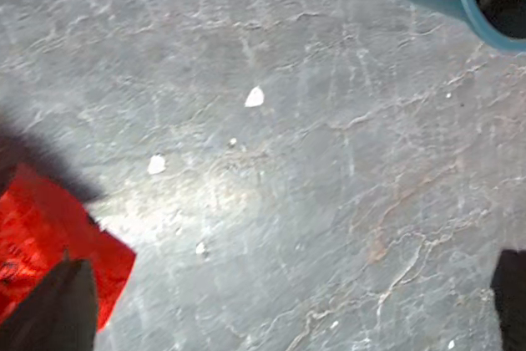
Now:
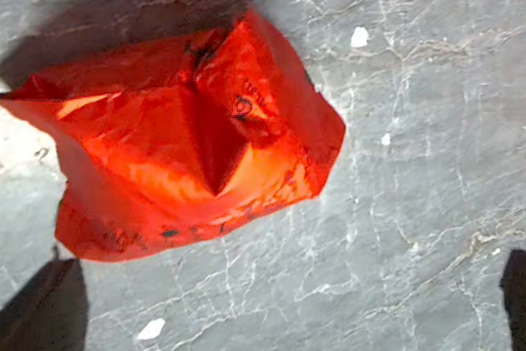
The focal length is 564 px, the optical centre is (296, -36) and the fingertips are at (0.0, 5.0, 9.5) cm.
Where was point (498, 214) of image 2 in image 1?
[328, 290]
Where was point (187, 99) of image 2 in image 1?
out of view
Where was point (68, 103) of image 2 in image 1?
out of view
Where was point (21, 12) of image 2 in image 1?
out of view
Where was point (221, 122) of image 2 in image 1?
out of view
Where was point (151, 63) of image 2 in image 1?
out of view
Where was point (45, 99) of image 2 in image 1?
out of view
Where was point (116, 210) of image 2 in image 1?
out of view
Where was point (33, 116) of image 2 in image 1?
out of view
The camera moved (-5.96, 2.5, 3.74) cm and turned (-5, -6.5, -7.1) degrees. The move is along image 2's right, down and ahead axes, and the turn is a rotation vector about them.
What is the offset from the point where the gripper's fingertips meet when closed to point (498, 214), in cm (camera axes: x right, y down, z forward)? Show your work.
In image 1: (328, 290)
Lens distortion: small
With the camera's turn undone = (328, 290) rotated by (5, 6.5, 7.1) degrees = (353, 235)
Shift in x = 353 - 498 = -145 px
Pixels from centre = 353 - 296 = 57 px
Depth = (focal length · move right - pixels from centre · move ahead) / shift = (564 · (-5.96) - 57 · 3.74) / (-145) = (-3361.44 - 213.18) / (-145) = -3574.62 / (-145) = 24.7 cm
Right of the camera ≈ 8.8 cm
Down from the camera ≈ 10.2 cm
Offset = (right, down, depth) - fingertips = (8.8, 10.2, 24.7) - (0.0, 5.0, 9.5) = (8.8, 5.2, 15.2) cm
If I closed now, would that point be between the fingertips? no
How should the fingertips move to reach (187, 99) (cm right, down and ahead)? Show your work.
In image 1: out of view, so can't triangulate
Estimated depth ≈ 14.1 cm
Right of the camera ≈ -2.7 cm
Down from the camera ≈ 3.2 cm
Offset = (right, down, depth) - fingertips = (-2.7, 3.2, 14.1) - (0.0, 5.0, 9.5) = (-2.7, -1.8, 4.6) cm
If I closed now, would that point be between the fingertips? no
